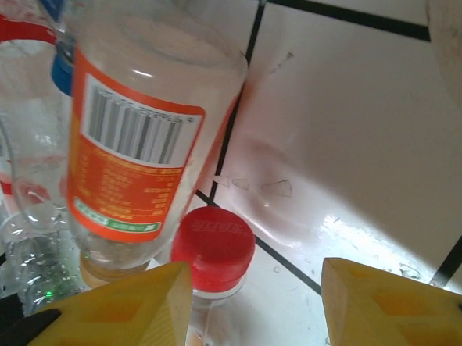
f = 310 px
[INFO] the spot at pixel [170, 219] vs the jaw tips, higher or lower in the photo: higher
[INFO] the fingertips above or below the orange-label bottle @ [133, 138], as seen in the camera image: below
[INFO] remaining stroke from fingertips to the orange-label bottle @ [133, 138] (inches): 1
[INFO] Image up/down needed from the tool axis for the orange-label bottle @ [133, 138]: up
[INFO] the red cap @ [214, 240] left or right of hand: left
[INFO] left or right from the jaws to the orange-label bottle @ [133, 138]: left
